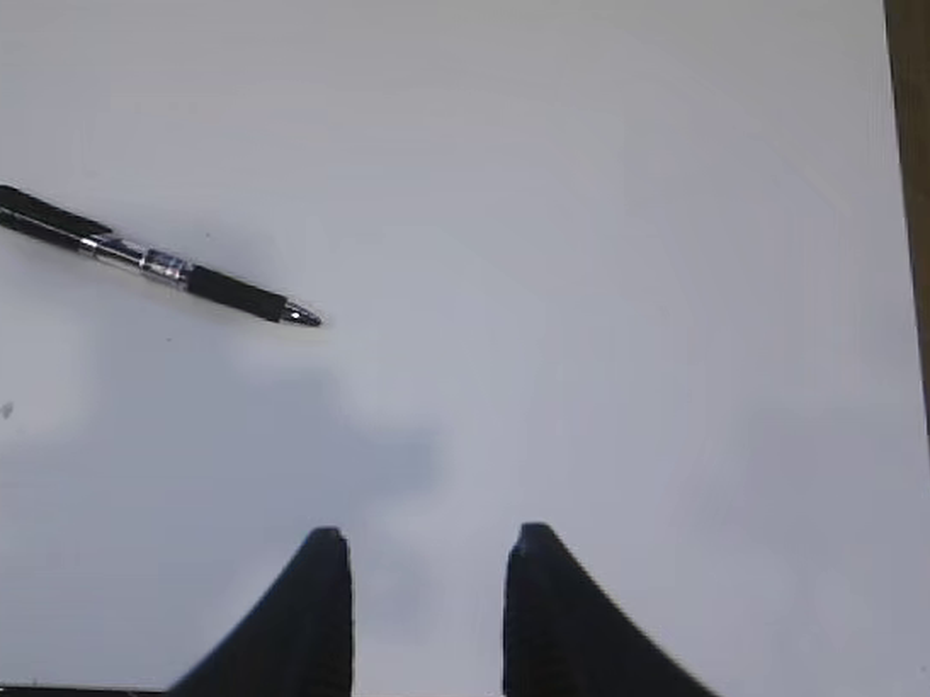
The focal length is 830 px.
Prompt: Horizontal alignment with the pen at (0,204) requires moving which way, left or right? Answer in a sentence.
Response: I'm going with left.

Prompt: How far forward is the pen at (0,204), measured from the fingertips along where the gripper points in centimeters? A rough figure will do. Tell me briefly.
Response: Still 22 cm.

